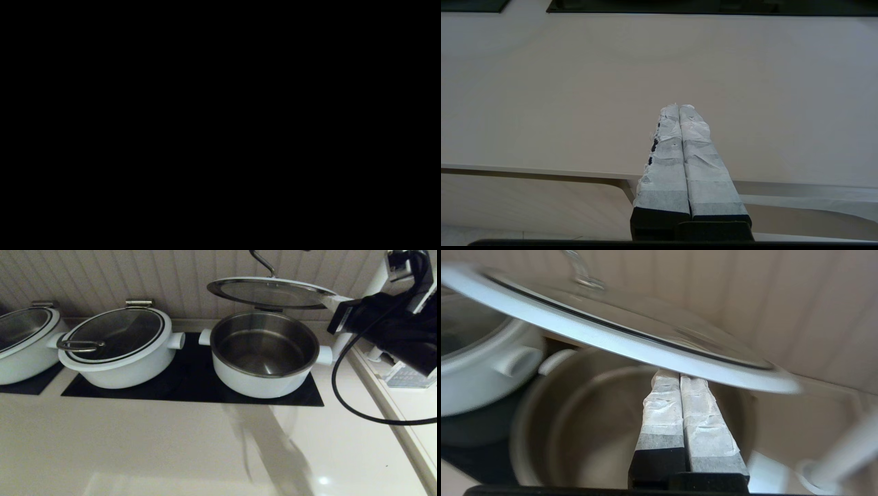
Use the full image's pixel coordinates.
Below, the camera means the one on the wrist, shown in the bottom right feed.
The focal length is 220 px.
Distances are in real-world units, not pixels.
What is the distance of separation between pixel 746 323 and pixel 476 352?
0.511 metres

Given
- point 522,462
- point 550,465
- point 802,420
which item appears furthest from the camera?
point 802,420

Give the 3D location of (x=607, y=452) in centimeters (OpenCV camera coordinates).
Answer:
(-8.6, 13.0, 36.0)

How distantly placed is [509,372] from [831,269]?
1.891ft

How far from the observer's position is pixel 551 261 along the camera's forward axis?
56.0cm

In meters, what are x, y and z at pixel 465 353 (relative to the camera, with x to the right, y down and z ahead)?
(-0.345, -0.036, 0.386)

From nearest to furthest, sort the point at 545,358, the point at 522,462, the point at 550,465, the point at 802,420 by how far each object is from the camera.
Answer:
the point at 522,462 → the point at 550,465 → the point at 802,420 → the point at 545,358

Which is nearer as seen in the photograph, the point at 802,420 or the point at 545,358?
the point at 802,420

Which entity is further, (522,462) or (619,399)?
(619,399)

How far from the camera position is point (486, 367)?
0.404m

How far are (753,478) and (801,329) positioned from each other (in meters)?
0.303

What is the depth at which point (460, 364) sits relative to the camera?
371 mm

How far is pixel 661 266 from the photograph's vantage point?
0.446 meters

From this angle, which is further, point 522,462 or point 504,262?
point 504,262

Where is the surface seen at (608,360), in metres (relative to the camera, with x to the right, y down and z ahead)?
(-0.100, -0.027, 0.423)

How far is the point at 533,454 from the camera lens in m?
0.288

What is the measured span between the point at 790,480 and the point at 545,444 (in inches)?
14.78

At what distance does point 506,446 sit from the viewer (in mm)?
378

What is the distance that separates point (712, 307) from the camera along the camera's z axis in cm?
45.7

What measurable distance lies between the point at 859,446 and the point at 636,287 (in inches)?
18.68

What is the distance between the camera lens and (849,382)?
0.428 metres

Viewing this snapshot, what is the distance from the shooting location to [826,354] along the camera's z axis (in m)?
0.416

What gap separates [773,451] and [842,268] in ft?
0.992
